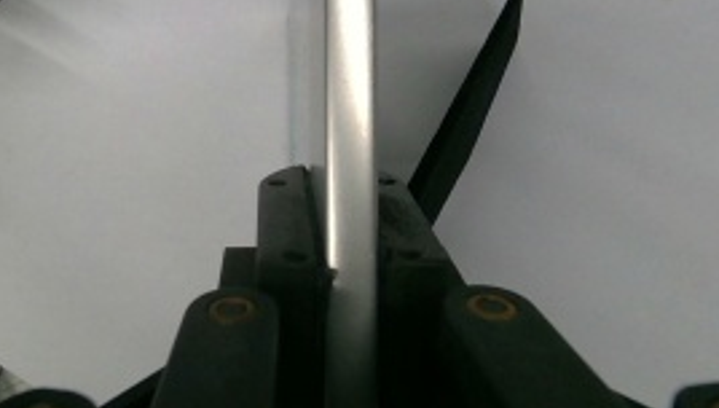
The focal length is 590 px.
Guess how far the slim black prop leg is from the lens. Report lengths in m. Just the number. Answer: 0.211
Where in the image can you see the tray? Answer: Not in view
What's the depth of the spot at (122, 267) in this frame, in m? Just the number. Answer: 0.228
